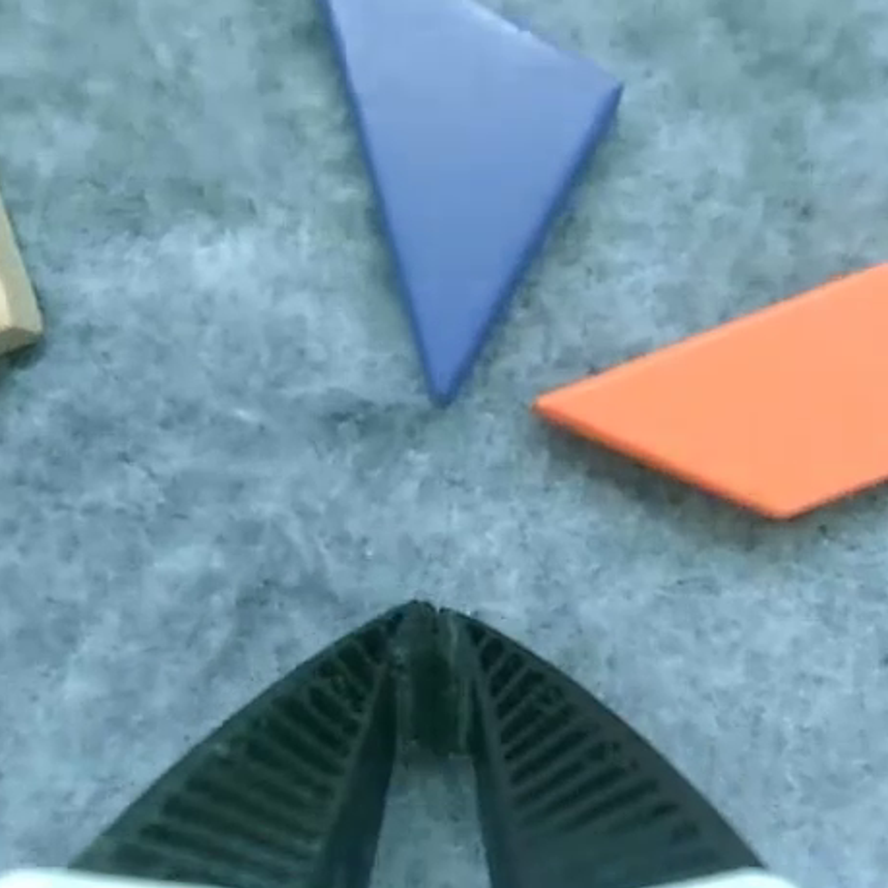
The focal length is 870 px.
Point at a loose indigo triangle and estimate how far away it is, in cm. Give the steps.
Position in the image: (463, 157)
Edges: (377, 203), (596, 144)
Size in pixels = √((596 - 377)² + (203 - 144)²) = 227 px
Real size ≈ 3.1 cm
Distance = focal length × real size / size in pixels = 870 × 3.1 / 227 = 11.9 cm
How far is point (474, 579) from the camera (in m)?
0.127
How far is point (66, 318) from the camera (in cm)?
12.8
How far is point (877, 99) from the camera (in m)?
0.127
